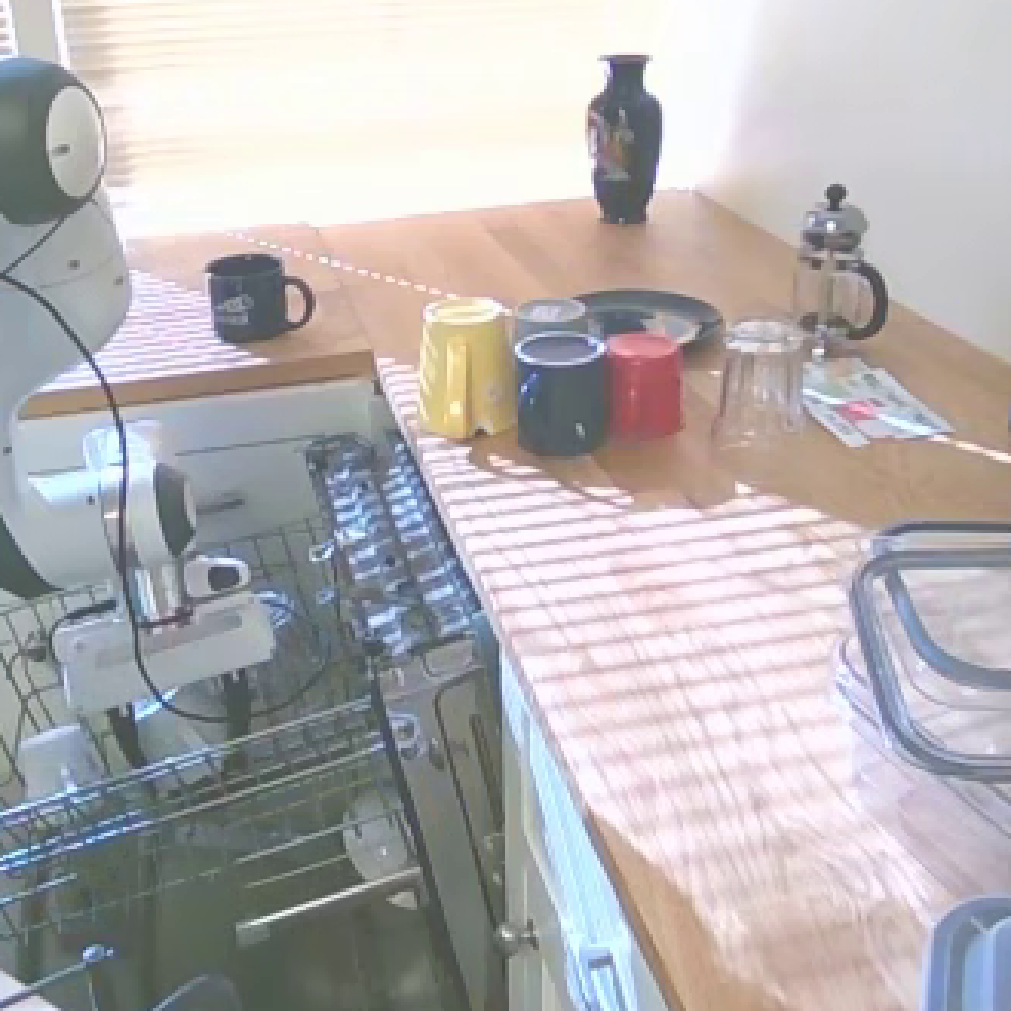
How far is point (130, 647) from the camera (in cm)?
111.7
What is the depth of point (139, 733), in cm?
112.3
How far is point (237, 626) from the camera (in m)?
1.157
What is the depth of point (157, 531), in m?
1.009
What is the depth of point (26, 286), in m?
0.864
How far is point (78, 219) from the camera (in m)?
0.855
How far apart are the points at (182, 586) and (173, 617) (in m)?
0.032
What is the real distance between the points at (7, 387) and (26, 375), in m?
0.020
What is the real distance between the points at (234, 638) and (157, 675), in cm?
7.9
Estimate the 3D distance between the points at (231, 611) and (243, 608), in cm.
1.2
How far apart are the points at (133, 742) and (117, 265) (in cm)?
48.2
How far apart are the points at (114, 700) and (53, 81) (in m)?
0.618
